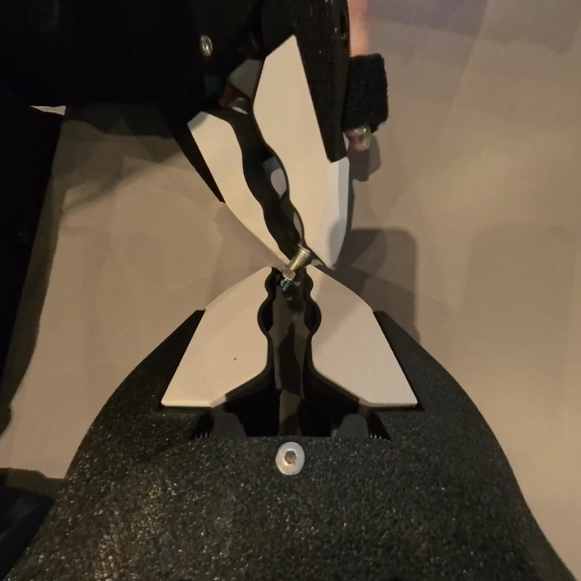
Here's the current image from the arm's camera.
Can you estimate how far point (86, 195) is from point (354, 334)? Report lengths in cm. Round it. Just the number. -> 22
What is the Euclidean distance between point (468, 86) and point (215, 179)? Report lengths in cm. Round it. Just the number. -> 19
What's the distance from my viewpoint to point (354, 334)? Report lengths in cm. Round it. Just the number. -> 8
